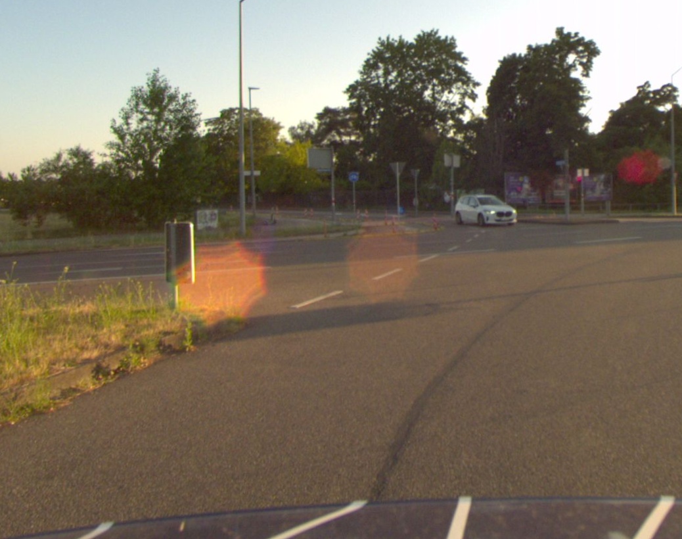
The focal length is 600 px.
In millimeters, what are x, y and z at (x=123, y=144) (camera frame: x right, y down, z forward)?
(-9613, -5868, 29921)

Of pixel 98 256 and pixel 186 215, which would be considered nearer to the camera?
pixel 98 256

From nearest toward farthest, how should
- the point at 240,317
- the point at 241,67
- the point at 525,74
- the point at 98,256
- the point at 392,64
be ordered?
the point at 240,317 < the point at 98,256 < the point at 241,67 < the point at 525,74 < the point at 392,64

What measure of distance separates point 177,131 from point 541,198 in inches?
1244

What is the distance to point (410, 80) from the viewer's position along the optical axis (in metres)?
64.7

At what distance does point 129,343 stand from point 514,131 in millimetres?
46475

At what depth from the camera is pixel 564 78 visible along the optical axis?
48710 mm

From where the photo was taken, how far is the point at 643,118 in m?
61.0

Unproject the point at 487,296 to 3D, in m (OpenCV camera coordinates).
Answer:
(2.43, 0.45, 9.52)

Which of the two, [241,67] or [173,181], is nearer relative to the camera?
[241,67]

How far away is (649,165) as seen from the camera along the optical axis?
170 feet

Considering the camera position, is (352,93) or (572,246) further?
(352,93)

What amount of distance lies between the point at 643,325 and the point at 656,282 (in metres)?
3.60

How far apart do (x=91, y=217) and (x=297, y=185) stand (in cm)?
4797

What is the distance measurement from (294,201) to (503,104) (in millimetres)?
35856

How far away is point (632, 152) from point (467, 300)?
49.7 meters

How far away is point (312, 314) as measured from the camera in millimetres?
8913

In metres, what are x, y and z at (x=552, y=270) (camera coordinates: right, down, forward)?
(4.43, 0.06, 11.92)

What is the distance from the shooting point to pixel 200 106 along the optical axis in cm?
3109

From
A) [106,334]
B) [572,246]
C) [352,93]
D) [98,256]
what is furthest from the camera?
[352,93]

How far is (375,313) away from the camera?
8626 mm

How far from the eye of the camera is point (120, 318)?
770 centimetres

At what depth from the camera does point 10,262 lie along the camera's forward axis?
2010 centimetres
